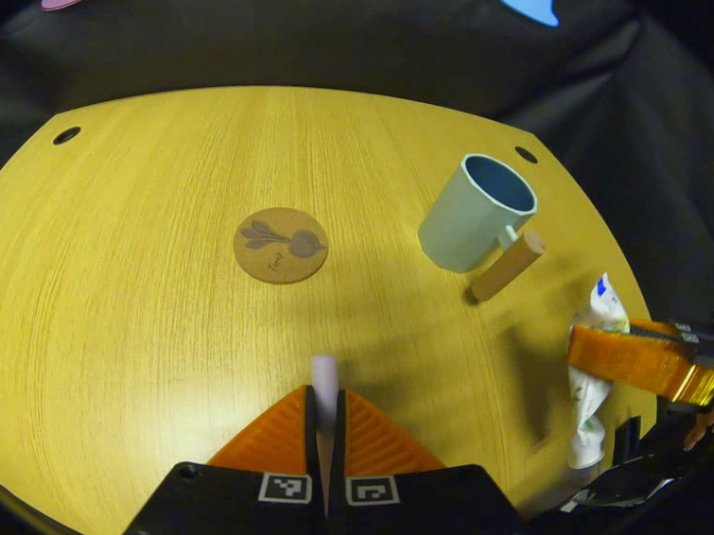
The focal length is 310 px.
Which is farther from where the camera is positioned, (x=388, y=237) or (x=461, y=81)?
(x=461, y=81)

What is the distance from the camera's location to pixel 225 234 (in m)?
0.23

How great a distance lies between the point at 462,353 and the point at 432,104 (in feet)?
1.72

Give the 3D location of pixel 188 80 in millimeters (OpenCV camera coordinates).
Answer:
(-267, -355, 350)

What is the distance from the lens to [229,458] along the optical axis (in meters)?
0.07

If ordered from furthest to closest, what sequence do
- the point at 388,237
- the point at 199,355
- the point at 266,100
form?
the point at 266,100 > the point at 388,237 > the point at 199,355

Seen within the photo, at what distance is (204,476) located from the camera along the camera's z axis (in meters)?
0.06

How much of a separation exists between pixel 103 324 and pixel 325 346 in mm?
162

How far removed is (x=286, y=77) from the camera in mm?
402

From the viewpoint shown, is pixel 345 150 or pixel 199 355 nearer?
pixel 199 355

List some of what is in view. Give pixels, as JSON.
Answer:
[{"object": "empty cup", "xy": [478, 215]}, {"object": "coaster", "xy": [280, 244]}]

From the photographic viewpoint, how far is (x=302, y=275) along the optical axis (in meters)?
0.22

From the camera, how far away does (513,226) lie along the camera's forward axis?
207 millimetres

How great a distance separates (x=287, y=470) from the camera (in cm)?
7.3

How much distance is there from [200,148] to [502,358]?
38.4cm

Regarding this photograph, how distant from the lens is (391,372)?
200mm

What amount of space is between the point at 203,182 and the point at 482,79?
0.53 metres

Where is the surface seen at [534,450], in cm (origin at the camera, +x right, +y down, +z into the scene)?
(16.3, 18.0, 18.5)
